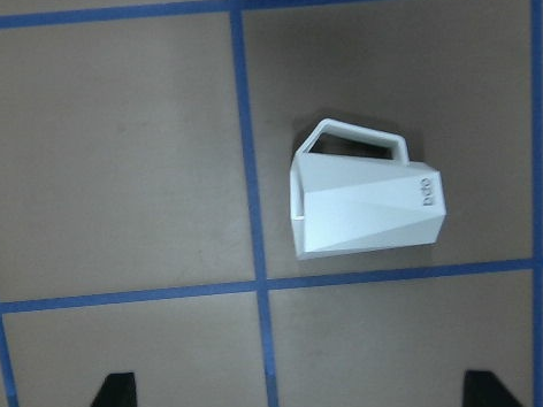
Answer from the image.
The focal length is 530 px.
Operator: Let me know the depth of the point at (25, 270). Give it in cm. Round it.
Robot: 46
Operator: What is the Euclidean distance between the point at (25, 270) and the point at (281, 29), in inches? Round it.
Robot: 12
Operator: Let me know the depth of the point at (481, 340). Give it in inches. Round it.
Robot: 19
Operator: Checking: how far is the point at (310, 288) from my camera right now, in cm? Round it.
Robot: 47
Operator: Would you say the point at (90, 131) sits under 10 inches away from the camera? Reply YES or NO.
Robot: NO.
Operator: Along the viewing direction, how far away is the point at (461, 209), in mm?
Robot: 457
